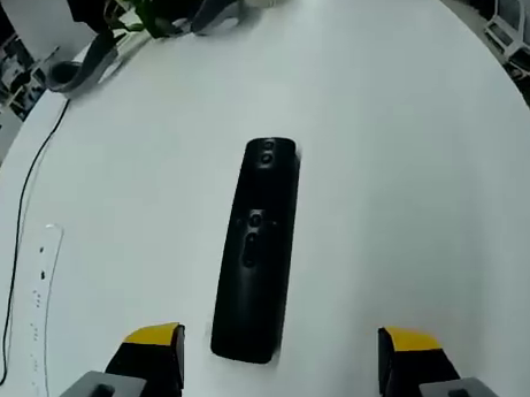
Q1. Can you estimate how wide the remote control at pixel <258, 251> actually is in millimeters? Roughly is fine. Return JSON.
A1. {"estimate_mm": 44}

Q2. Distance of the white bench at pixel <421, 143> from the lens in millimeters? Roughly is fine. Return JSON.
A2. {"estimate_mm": 180}

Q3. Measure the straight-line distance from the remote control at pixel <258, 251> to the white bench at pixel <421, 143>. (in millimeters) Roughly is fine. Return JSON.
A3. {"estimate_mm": 160}

